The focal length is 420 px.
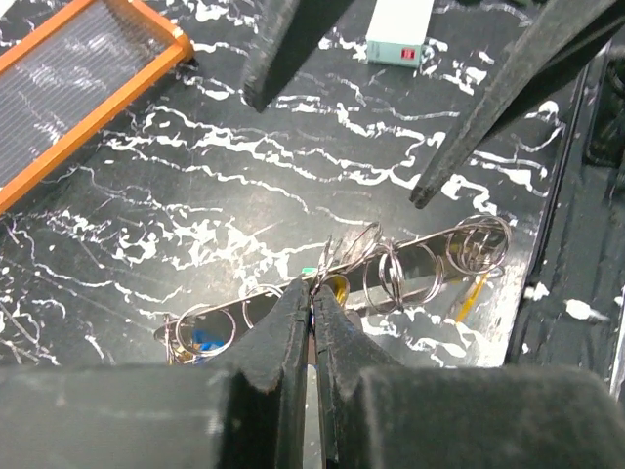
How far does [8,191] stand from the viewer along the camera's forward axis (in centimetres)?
41.6

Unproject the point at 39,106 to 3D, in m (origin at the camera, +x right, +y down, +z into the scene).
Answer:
(-0.312, -0.146, 0.483)

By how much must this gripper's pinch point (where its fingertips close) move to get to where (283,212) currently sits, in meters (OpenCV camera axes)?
(-0.026, -0.039, 0.238)

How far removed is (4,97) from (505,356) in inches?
23.46

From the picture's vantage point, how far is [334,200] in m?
0.384

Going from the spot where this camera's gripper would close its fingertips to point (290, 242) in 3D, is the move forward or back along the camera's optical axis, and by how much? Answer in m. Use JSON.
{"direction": "forward", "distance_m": 0.225}

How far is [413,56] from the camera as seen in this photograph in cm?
41.8

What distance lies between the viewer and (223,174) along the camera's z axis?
41.3 cm

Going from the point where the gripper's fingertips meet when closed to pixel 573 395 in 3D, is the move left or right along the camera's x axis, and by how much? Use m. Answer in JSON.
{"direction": "right", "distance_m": 0.020}

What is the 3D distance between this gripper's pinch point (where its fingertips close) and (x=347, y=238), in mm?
220

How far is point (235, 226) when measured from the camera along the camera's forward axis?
0.389m

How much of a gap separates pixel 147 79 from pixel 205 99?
0.063 meters

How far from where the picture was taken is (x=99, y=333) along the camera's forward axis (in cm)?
36.7

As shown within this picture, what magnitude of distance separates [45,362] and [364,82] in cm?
39.6

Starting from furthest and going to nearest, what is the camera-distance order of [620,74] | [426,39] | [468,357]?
[426,39], [620,74], [468,357]

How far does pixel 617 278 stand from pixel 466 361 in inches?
5.37

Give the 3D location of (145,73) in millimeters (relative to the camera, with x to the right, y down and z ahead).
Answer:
(-178, -172, 453)

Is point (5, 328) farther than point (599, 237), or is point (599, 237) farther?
point (5, 328)

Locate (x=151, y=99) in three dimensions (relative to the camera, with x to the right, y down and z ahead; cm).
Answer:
(-17.7, -14.9, 46.7)

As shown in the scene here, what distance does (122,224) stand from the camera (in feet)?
1.338

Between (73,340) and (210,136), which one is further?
(210,136)

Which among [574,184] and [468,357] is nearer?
[468,357]

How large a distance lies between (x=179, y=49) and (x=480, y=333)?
0.409 meters

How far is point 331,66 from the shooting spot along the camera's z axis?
1.465ft

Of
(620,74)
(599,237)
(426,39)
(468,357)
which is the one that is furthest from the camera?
(426,39)

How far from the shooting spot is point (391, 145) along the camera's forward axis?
39.8 cm

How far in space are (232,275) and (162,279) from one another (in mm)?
65
